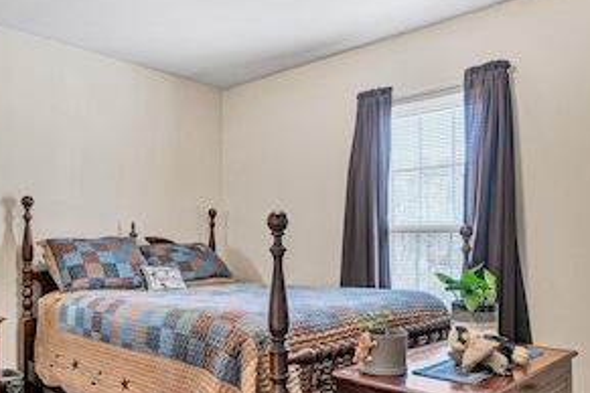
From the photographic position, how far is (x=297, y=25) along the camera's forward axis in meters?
3.67

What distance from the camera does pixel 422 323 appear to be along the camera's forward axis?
108 inches

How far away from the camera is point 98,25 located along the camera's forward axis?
3598mm

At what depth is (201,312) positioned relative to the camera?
2241mm

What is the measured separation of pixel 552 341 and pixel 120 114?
11.0 ft

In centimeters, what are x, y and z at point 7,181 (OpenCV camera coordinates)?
(-193, -9, 350)

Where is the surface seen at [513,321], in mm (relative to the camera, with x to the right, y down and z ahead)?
(1246, 732, 3112)

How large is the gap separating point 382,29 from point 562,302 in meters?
2.06

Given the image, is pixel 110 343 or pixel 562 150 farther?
pixel 562 150

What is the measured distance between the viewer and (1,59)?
3544 millimetres

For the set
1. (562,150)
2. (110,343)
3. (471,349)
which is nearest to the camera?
(471,349)

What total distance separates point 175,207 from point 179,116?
78cm

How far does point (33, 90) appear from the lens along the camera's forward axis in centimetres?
369

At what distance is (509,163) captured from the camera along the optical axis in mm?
3213

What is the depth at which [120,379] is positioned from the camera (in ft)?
8.26

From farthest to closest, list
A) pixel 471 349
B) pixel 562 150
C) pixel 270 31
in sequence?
pixel 270 31 → pixel 562 150 → pixel 471 349

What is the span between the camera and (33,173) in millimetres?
3640

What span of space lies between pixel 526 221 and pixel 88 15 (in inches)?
116

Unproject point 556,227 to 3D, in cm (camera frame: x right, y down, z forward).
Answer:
(145, 20, 311)

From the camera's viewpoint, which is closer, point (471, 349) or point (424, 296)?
point (471, 349)

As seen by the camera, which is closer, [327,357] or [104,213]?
[327,357]

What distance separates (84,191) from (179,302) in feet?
5.65

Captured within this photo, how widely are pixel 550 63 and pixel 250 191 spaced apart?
244cm
